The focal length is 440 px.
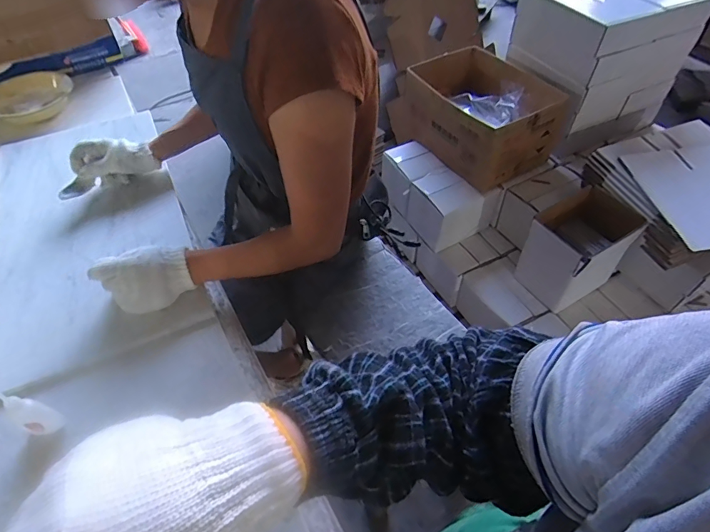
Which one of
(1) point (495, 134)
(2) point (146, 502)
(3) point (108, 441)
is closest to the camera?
(2) point (146, 502)

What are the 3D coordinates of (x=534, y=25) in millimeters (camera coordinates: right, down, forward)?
(497, -667, 1211)

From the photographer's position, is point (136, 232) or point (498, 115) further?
point (498, 115)

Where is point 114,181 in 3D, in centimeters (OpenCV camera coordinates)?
(-43.2, -15.2, 79.2)

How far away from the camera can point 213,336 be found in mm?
631

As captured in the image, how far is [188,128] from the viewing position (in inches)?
32.25

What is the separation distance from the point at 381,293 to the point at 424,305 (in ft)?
0.290

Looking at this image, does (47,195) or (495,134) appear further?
(495,134)

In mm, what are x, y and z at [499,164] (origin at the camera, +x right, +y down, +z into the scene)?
(407, -286, 1228)

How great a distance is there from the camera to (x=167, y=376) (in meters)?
0.591

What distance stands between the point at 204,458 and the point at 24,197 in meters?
0.827

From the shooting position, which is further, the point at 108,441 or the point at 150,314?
the point at 150,314

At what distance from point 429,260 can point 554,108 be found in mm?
565

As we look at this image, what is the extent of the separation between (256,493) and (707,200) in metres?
1.239

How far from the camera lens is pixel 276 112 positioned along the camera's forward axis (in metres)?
0.483

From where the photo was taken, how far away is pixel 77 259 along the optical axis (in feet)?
2.312

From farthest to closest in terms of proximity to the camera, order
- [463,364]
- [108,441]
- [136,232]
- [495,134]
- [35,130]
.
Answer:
1. [495,134]
2. [35,130]
3. [136,232]
4. [463,364]
5. [108,441]

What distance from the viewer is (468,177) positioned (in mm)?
1321

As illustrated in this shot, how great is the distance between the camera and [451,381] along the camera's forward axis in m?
0.299

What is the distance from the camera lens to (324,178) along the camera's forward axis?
20.97 inches

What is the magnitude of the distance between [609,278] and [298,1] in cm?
120.0

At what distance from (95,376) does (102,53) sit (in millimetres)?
869

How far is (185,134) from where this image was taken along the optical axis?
82.0 centimetres
